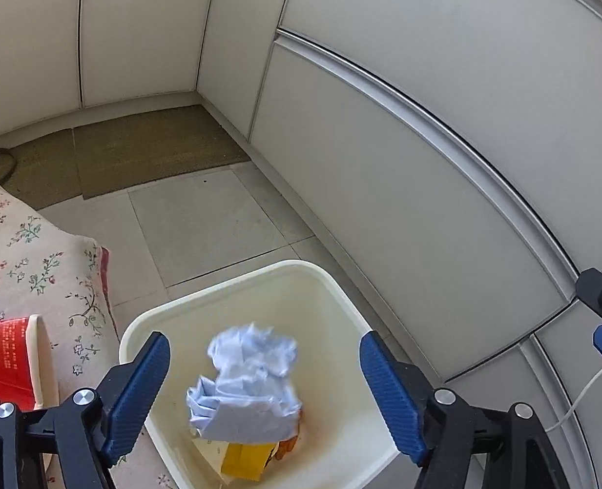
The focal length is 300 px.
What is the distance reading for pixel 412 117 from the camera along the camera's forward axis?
1.323 feet

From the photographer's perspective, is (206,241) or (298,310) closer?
(298,310)

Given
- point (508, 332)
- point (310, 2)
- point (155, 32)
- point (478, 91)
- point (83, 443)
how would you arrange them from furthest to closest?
point (155, 32)
point (310, 2)
point (508, 332)
point (478, 91)
point (83, 443)

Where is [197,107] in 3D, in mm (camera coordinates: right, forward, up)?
(-371, 989, 514)

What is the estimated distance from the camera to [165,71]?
2.599 feet

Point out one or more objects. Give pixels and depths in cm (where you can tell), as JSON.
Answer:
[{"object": "floral-cloth worktop", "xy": [12, 244], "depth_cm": 21.6}, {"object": "brown mat", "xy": [150, 150], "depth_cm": 76.1}, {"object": "crumpled pale-blue paper", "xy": [246, 385]}, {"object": "yellow scrap", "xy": [245, 460], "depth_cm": 31.2}]

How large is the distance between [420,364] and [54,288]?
0.60 m

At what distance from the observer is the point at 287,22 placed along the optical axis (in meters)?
0.51

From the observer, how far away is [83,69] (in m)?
0.59

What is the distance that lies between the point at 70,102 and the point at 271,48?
0.63 m

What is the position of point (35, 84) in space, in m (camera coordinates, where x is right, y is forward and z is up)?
(-0.730, 0.511, 0.481)

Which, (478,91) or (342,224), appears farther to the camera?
(342,224)

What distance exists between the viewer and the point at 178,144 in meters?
0.82

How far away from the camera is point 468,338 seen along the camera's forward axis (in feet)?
1.38

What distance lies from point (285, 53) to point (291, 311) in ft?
1.73

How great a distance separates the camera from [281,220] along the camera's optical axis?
0.74m

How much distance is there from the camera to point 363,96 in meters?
0.46

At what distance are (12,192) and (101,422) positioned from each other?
0.86 metres
